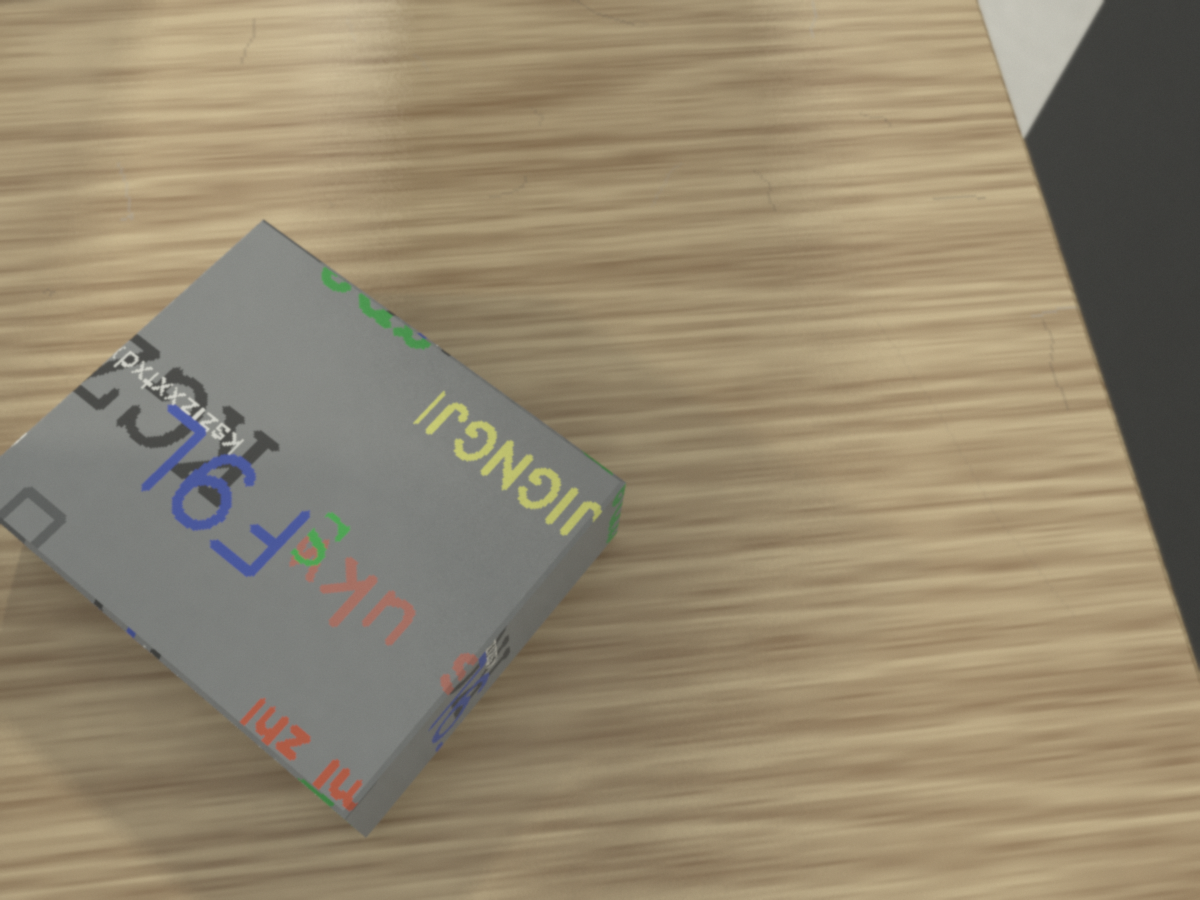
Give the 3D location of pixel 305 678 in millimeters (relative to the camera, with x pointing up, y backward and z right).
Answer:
(-37, -192, -48)

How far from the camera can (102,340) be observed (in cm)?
24.6

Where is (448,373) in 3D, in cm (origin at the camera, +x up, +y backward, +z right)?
(1.4, -21.6, -2.8)

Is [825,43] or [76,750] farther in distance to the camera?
[825,43]

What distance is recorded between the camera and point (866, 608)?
23.0 cm

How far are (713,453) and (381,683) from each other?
85 millimetres

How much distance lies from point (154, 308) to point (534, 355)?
0.081 m

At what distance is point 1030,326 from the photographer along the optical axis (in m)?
0.259

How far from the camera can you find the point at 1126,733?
0.731 feet

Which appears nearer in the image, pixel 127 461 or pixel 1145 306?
pixel 127 461

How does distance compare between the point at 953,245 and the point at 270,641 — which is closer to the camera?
the point at 270,641

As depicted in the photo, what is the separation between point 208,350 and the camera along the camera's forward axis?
21.5cm

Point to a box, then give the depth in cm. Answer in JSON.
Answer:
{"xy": [310, 517], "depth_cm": 20.3}

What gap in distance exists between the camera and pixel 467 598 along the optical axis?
0.199 metres

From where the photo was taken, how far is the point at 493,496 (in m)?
0.207

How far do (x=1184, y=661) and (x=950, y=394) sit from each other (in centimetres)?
6.9

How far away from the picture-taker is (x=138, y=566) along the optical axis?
0.198 m

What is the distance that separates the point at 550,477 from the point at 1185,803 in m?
0.131
